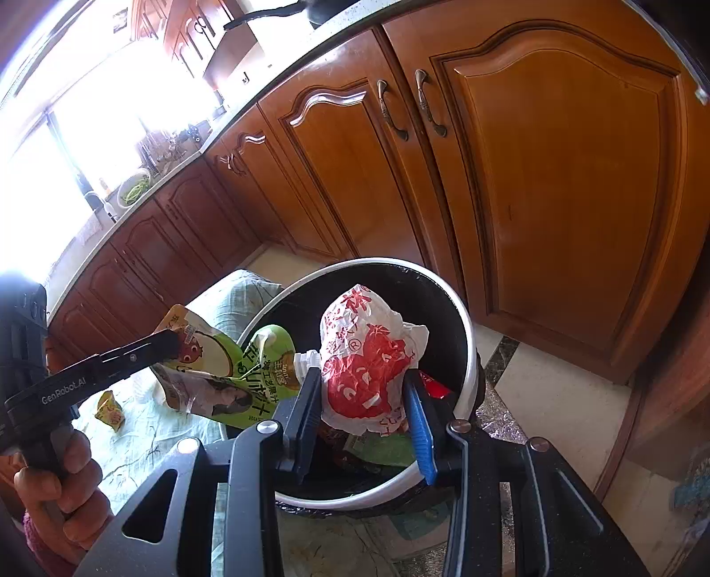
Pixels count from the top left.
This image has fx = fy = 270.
Distance between the point at [404, 330] and the point at [325, 262] please
Report lengths in centimetres. Number only.
Answer: 103.3
What's the depth of the point at [325, 262] in this frame? Report lengths in centimetres. Number only.
Answer: 112.7
Find the distance between the point at [312, 396] and the point at [506, 341]. Report lengths in centimetres. Number only.
Answer: 67.0
